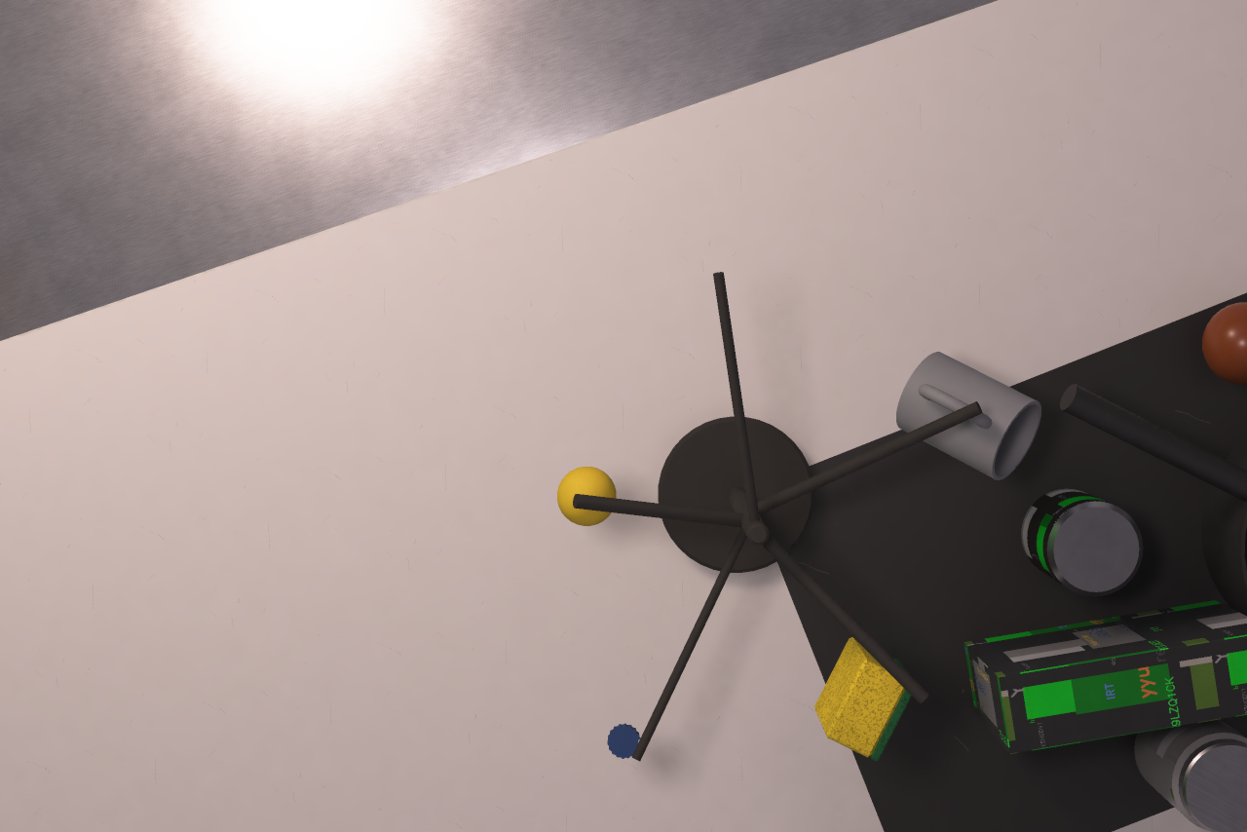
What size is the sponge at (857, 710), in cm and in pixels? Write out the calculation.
Real size ≈ 6.1 cm
Edges: (841, 743), (880, 666)
Size in the image = √((880 - 841)² + (743 - 666)²) = 86 px
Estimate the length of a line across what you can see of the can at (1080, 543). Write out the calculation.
Real size ≈ 7.1 cm
Edges: (1061, 583), (1102, 500)
Size in the image = √((1102 - 1061)² + (583 - 500)²) = 93 px
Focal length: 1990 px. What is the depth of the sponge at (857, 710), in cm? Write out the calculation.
Depth = focal length × real size / size in the image = 1990 × 6.1 / 86 = 141.2 cm
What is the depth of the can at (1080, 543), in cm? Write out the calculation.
Depth = focal length × real size / size in the image = 1990 × 7.1 / 93 = 151.9 cm
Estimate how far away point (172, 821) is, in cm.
166.1
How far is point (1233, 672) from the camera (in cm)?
150.0
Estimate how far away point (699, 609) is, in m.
1.650
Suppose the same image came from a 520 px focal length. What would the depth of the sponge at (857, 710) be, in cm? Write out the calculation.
Depth = focal length × real size / size in the image = 520 × 6.1 / 86 = 36.9 cm
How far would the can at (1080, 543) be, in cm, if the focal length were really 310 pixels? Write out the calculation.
Depth = focal length × real size / size in the image = 310 × 7.1 / 93 = 23.7 cm
